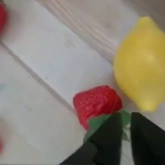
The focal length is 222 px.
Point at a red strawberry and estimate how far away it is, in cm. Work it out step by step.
Pixel: (99, 104)
Opposite edges: (76, 114), (115, 91)
Size in pixels = sqrt((115 - 76)^2 + (114 - 91)^2) = 45 px
Real size: about 3.1 cm
Distance from the camera = focal length * real size / size in pixels = 222 * 3.1 / 45 = 15.3 cm
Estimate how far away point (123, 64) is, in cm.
13.7
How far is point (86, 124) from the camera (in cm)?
14.7
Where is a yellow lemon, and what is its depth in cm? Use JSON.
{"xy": [147, 62], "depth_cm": 12.9}
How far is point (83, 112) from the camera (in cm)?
14.9
